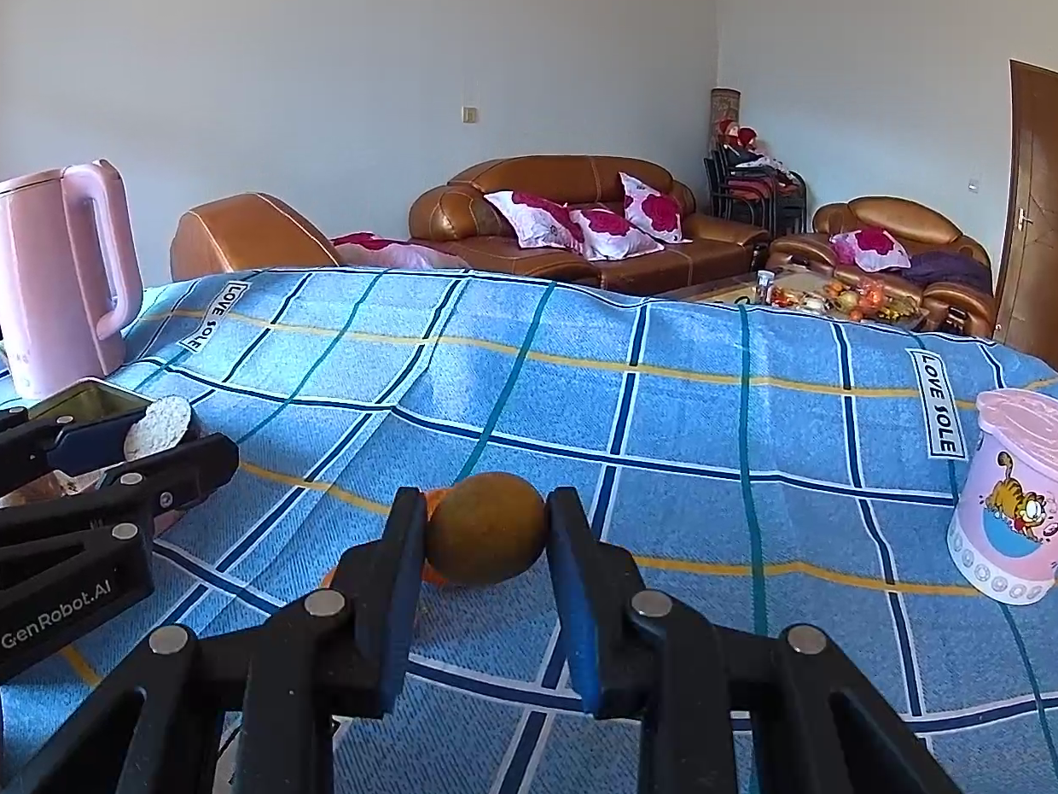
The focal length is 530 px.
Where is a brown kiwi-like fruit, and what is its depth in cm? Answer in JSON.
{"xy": [486, 528], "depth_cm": 11.0}
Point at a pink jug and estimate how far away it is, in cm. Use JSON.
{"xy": [60, 239], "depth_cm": 35.5}
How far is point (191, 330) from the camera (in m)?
0.464
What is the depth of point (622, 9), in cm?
295.2
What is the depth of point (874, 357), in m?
0.295
